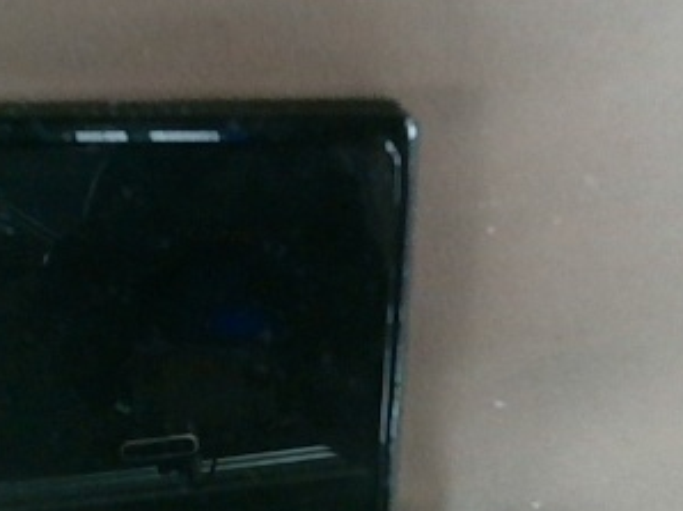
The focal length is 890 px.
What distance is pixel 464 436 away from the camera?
14.2 centimetres

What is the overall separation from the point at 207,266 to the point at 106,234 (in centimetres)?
1.4

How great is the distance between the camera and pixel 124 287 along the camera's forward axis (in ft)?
0.371

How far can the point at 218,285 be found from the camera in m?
0.115

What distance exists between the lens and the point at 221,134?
0.108 m

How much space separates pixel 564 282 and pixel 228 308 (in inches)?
1.96

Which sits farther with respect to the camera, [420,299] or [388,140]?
[420,299]

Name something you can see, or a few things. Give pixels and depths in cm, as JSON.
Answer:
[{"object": "black phone", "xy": [147, 383], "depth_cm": 11.9}]

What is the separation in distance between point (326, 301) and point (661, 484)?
0.225ft

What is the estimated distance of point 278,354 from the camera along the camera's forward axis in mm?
120

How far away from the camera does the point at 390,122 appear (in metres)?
0.111

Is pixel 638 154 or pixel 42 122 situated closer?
pixel 42 122

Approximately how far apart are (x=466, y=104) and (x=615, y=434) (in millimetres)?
59

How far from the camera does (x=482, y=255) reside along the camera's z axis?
13.0cm

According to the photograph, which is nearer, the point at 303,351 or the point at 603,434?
the point at 303,351

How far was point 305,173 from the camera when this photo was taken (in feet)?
0.364

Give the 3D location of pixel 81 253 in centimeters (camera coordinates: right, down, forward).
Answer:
(-3.3, 0.0, 11.1)

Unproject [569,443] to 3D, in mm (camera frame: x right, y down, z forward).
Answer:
(35, 29, 144)
